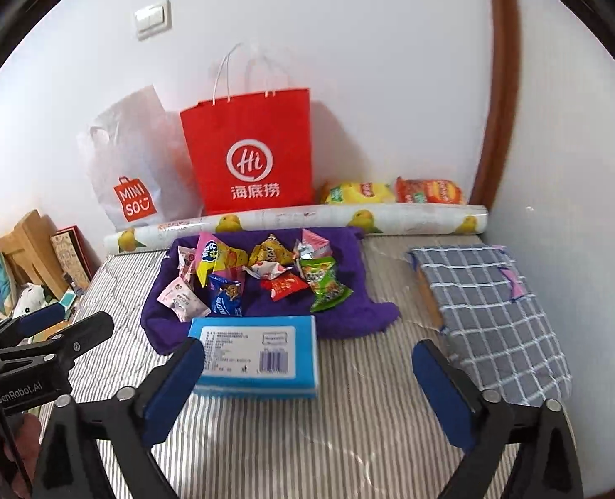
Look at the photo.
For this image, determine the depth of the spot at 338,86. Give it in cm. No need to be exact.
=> Maybe 46 centimeters.
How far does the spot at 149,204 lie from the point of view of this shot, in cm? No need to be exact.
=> 44 centimeters from the camera.
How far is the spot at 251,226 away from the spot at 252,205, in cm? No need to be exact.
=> approx 6 centimeters
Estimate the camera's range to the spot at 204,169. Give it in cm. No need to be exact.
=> Approximately 44 centimeters.
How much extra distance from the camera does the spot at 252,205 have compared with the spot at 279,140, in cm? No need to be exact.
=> About 8 centimeters further away.
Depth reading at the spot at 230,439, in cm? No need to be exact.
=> Roughly 22 centimeters.
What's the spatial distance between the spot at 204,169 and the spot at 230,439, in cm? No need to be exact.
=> roughly 44 centimeters
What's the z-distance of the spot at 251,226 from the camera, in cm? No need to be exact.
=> 46 centimeters from the camera.
